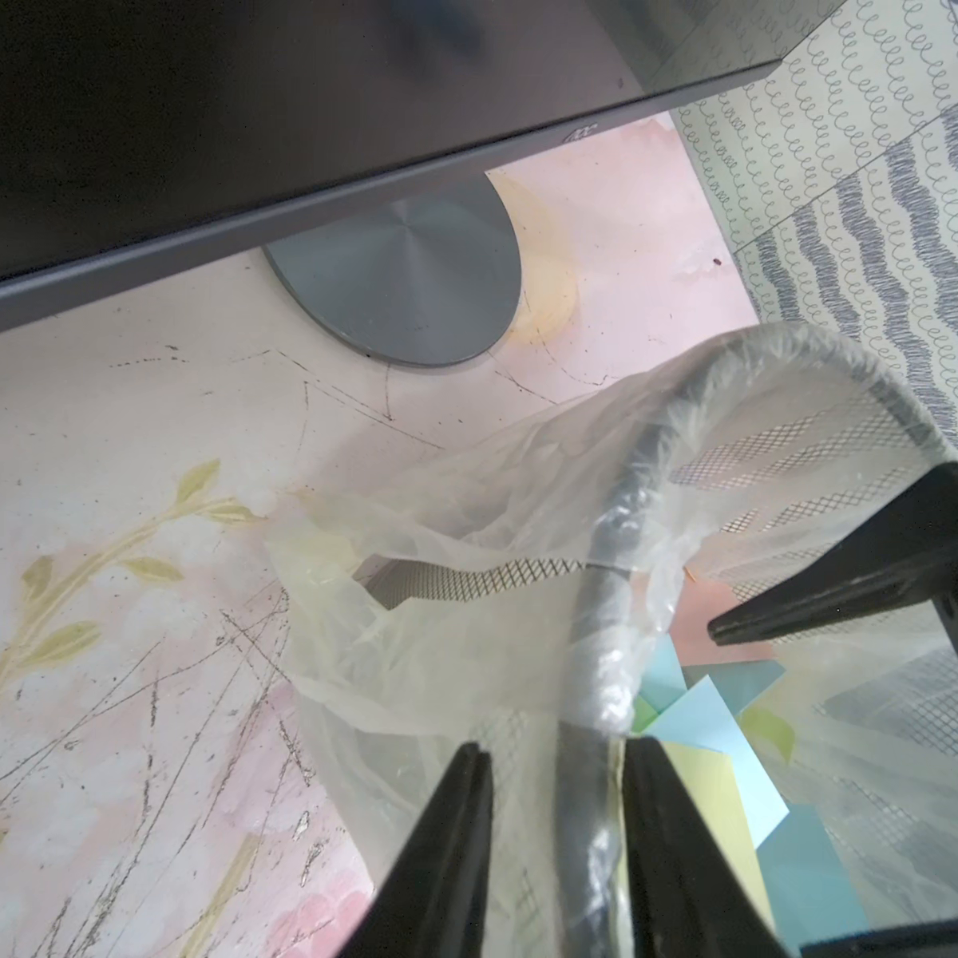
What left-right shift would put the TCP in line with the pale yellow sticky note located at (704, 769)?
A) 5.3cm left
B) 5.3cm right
B

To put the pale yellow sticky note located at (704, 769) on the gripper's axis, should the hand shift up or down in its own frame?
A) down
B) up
A

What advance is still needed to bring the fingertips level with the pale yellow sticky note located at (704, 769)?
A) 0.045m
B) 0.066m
B

